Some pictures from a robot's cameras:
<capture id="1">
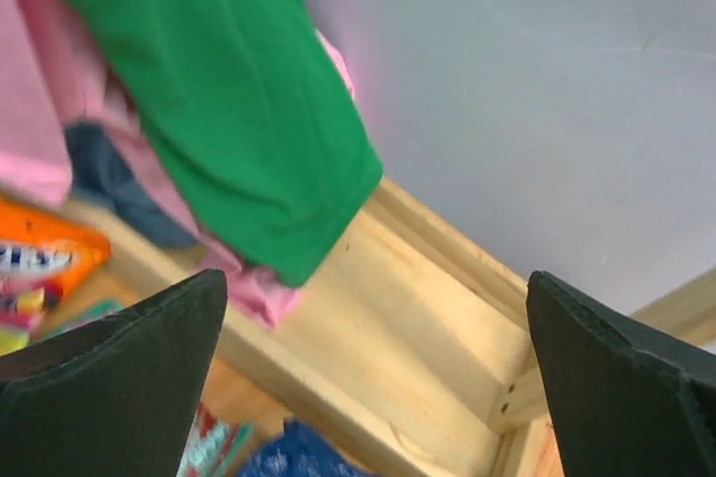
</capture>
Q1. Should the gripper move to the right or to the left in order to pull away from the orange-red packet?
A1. right

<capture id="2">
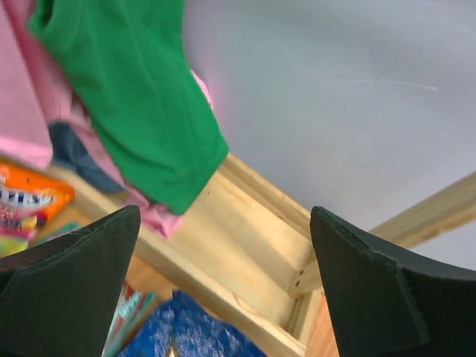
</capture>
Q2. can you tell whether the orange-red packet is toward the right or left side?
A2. left

